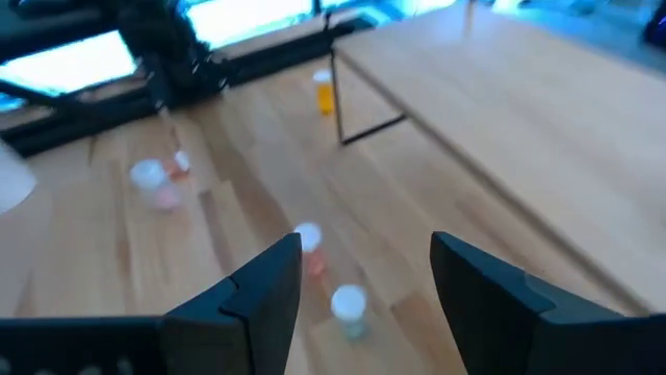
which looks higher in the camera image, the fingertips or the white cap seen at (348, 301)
the fingertips
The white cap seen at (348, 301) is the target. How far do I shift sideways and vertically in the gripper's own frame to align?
left: 0.5 cm, down: 11.9 cm
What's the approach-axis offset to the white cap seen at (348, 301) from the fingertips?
approx. 12.0 cm
